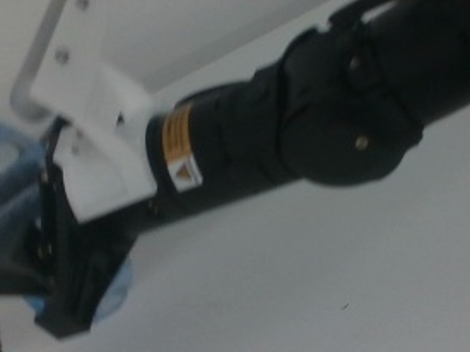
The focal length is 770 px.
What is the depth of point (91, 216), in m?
0.410
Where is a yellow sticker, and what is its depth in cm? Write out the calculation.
Pixel: (176, 147)
Endpoints: (174, 110), (186, 191)
Span in the image = sqrt((186 - 174)^2 + (191 - 110)^2) = 82 px
Real span ≈ 4.1 cm
Depth = focal length * real span / span in the image = 770 * 4.1 / 82 = 38.5 cm
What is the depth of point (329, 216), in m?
0.569
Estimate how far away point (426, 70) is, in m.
0.311
